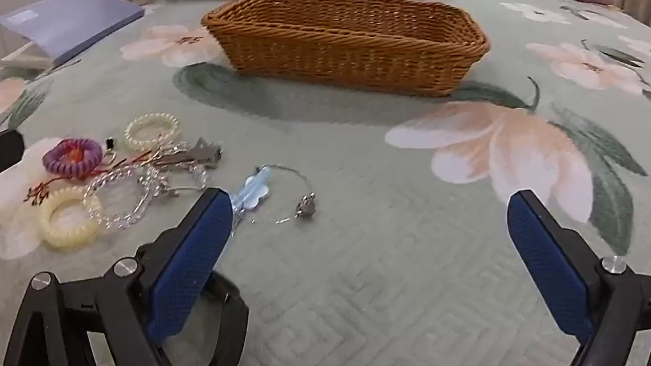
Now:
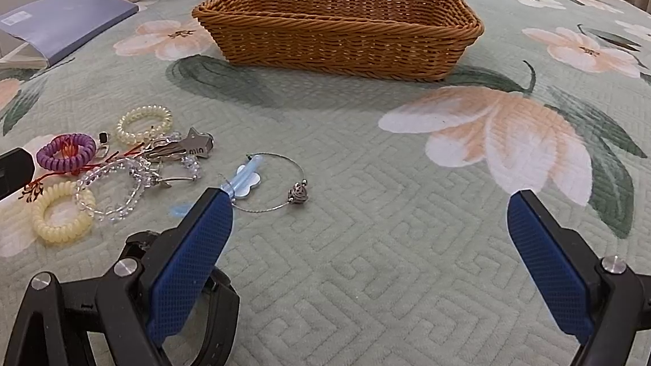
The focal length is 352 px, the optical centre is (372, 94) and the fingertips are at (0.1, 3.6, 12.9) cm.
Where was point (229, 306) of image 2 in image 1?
[239, 316]
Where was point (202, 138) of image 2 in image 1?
[211, 148]
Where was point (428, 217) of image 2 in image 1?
[433, 232]
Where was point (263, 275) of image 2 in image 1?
[272, 286]
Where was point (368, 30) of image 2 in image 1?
[377, 44]
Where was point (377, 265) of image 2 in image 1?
[384, 278]
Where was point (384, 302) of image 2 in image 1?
[389, 314]
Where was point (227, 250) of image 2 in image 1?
[235, 259]
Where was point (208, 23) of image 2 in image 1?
[217, 32]
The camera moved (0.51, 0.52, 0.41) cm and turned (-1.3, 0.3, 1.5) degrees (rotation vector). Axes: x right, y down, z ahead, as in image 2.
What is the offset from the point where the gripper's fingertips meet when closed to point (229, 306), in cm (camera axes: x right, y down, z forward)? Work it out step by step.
Match in image 1: (239, 316)
Lens distortion: too large to triangulate
Depth ~ 12.7 cm
Right of the camera ~ -6.4 cm
Down from the camera ~ 9.5 cm
From the fingertips = (right, down, depth) - fingertips = (-6.4, 9.5, 12.7) - (0.1, 3.6, 12.9) = (-6.5, 5.9, -0.2) cm
Between the fingers? no
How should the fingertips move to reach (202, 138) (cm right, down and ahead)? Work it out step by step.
Match in image 1: (211, 148)
Lens distortion: too large to triangulate
Depth ~ 22.9 cm
Right of the camera ~ -12.1 cm
Down from the camera ~ 3.2 cm
From the fingertips = (right, down, depth) - fingertips = (-12.1, 3.2, 22.9) - (0.1, 3.6, 12.9) = (-12.2, -0.4, 10.0) cm
Between the fingers? no
